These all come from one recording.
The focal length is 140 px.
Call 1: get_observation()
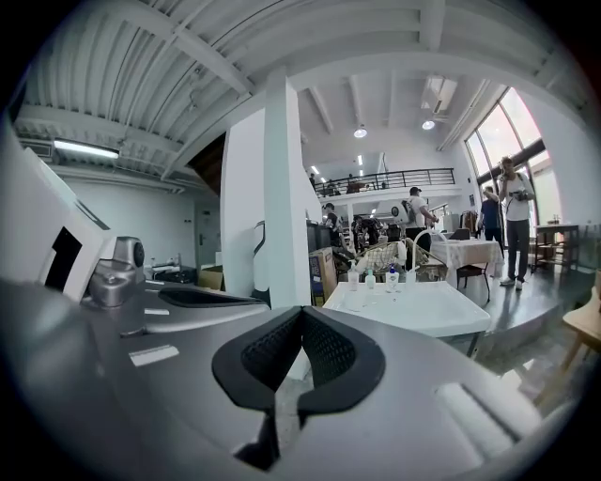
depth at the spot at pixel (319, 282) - 138cm
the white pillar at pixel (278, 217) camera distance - 97cm
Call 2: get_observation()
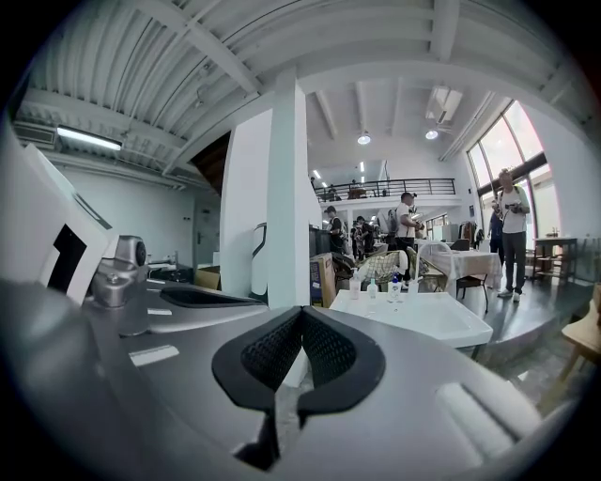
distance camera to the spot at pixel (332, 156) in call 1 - 650cm
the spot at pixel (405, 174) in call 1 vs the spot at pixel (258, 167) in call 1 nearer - The spot at pixel (258, 167) in call 1
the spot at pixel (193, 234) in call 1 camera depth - 374cm
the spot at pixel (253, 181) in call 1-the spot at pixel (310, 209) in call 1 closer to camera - The spot at pixel (253, 181) in call 1
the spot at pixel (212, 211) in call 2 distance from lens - 421cm
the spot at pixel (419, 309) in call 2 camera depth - 60cm
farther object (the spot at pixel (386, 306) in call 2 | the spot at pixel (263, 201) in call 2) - The spot at pixel (263, 201) in call 2
